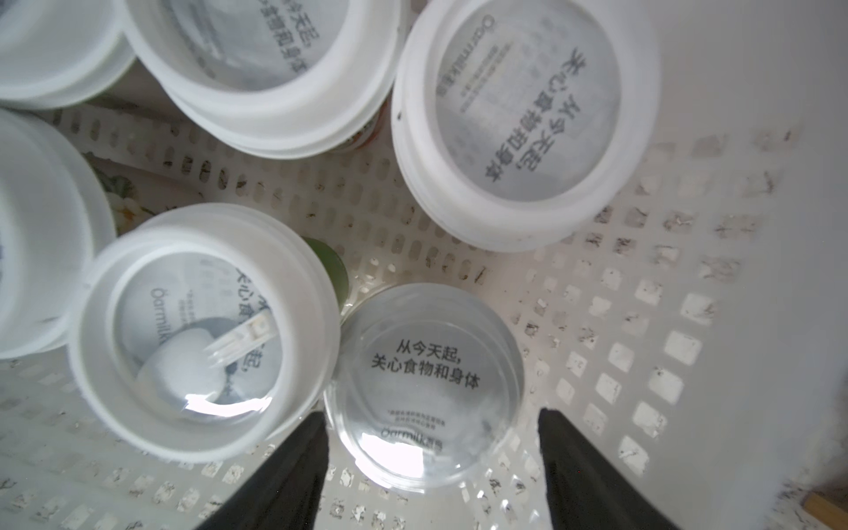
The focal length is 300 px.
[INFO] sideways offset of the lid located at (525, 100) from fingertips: right by 2.3 cm
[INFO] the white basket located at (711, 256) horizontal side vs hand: right
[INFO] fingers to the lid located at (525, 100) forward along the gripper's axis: 1.8 cm
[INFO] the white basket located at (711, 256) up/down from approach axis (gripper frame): up by 5.5 cm
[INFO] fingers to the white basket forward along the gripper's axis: 0.7 cm
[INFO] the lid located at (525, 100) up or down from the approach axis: up
